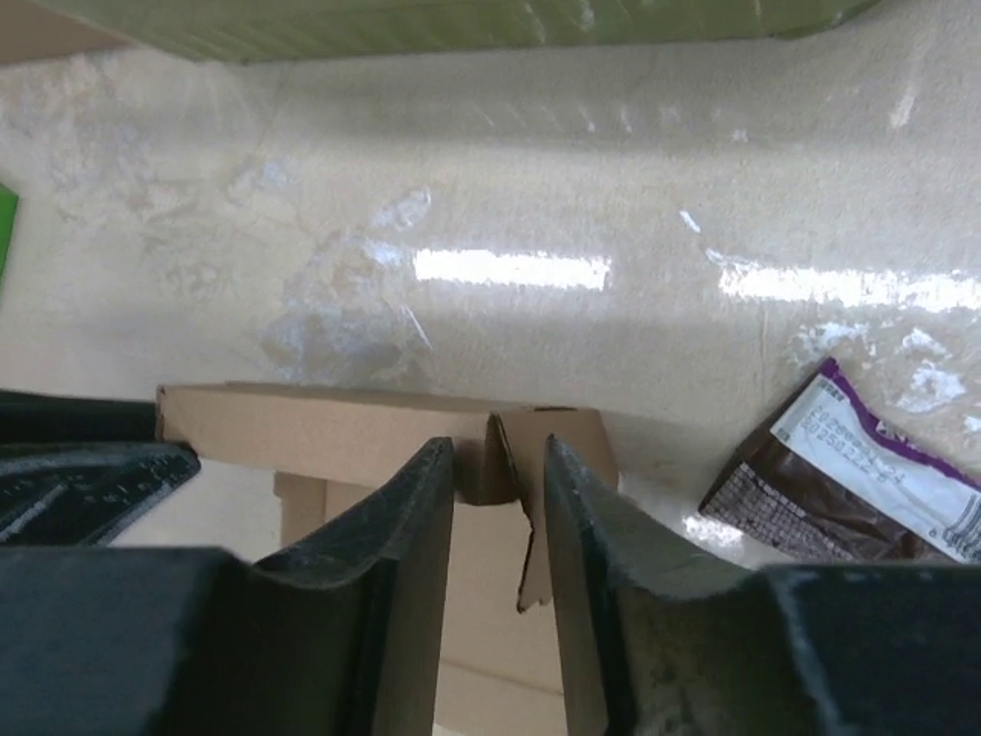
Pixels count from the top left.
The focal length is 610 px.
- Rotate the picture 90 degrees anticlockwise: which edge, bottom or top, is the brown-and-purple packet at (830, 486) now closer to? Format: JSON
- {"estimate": "top"}
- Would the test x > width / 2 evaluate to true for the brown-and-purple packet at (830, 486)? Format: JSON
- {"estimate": "yes"}
